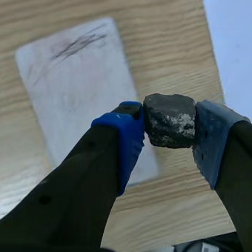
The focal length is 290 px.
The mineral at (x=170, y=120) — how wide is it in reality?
Roughly 2.3 cm.
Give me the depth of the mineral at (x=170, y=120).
Roughly 12.8 cm.
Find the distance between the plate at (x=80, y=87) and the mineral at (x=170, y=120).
Roughly 6.7 cm.
